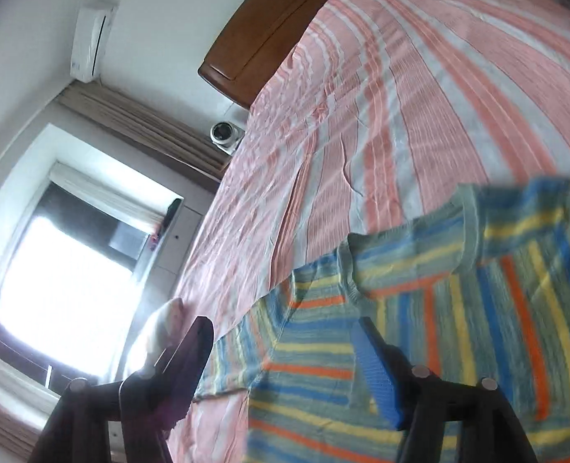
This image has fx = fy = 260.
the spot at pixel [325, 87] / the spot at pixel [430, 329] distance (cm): 77.9
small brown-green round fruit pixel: Small brown-green round fruit not visible.
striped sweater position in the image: [463, 323]
